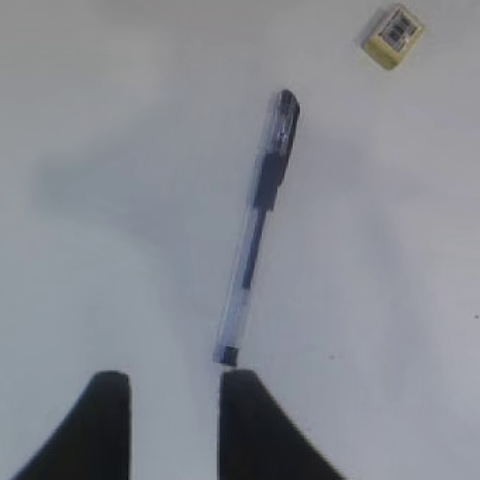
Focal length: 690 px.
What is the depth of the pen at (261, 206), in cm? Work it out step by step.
True size ≈ 14.9 cm
Opposite edges: (224, 365), (289, 91)
Size in pixels = √((289 − 224)² + (365 − 91)²) = 282 px
Distance from the camera = focal length × true size / size in pixels = 690 × 14.9 / 282 = 36.5 cm
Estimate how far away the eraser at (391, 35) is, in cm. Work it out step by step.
True size ≈ 3.5 cm
Opposite edges: (374, 59), (409, 12)
Size in pixels = √((409 − 374)² + (59 − 12)²) = 59 px
Distance from the camera = focal length × true size / size in pixels = 690 × 3.5 / 59 = 40.9 cm
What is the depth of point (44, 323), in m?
0.32
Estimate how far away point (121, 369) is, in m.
0.32
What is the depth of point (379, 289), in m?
0.37
